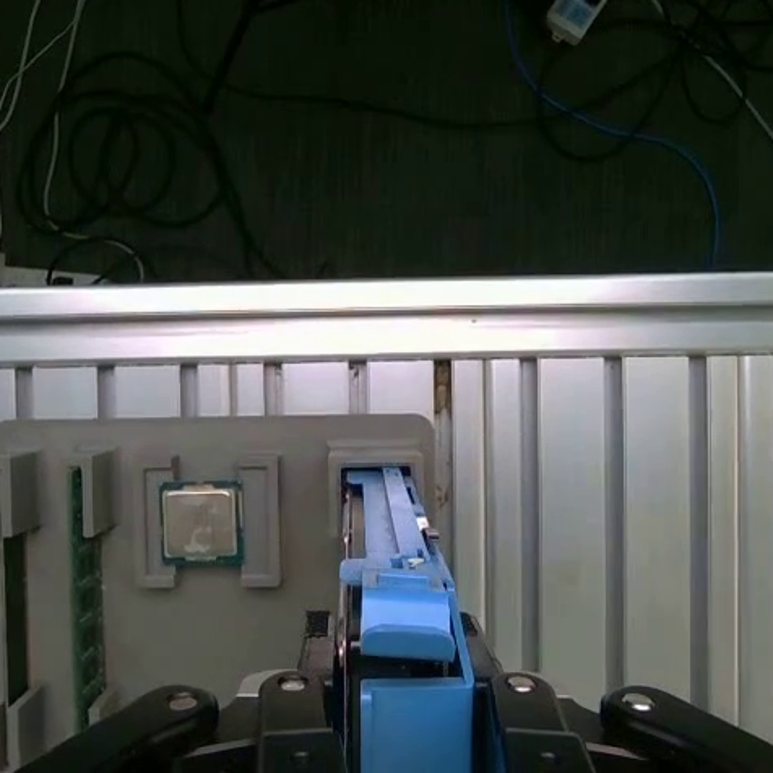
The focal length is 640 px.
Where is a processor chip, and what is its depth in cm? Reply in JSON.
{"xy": [202, 525], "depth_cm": 28.5}
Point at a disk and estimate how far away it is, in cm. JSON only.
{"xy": [393, 643], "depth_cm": 12.2}
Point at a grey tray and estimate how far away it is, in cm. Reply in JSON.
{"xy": [273, 643], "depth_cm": 29.6}
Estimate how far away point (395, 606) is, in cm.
12.9
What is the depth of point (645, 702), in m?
0.108
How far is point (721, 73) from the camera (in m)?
1.119
